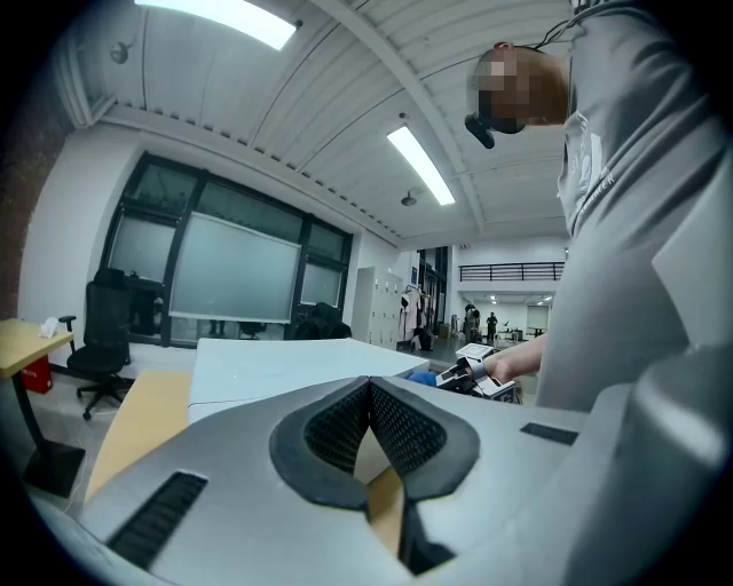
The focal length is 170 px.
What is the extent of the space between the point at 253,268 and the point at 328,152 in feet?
5.953

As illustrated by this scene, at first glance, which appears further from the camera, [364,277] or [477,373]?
[364,277]

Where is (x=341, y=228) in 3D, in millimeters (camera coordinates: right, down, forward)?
(-480, -1220, 3183)

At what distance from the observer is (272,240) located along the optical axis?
235.9 cm

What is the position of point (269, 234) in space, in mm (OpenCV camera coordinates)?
(-1485, -889, 2382)

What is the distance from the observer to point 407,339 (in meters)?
4.041

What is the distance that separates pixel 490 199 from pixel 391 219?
1.815 metres

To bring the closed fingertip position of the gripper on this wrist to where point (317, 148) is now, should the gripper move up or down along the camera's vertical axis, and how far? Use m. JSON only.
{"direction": "up", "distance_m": 1.775}

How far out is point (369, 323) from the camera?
2.739m

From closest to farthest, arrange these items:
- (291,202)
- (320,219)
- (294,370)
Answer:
(294,370) < (291,202) < (320,219)

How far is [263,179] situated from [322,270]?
5.581 feet

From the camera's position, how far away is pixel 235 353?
0.276m

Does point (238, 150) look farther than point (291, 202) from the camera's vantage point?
No

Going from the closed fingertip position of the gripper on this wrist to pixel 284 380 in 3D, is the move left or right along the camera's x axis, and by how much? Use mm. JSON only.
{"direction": "left", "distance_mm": 125}

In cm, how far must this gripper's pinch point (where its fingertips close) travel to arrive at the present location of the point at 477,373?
28.2

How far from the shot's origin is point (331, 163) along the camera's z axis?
6.339ft

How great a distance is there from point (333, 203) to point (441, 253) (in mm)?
4013

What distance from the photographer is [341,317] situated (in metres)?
3.225

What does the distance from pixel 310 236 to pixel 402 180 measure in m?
1.752

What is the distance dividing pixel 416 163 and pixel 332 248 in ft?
7.224

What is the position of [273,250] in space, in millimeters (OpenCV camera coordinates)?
(-1404, -630, 2381)

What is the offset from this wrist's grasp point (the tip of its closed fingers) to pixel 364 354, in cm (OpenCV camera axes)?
(-1.4, 10.6, 32.1)

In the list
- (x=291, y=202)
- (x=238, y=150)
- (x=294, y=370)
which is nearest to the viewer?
(x=294, y=370)

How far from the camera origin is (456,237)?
3212mm

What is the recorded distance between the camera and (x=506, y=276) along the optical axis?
471.3cm

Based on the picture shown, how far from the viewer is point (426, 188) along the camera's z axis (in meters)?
2.227

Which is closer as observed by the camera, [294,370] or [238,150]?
[294,370]
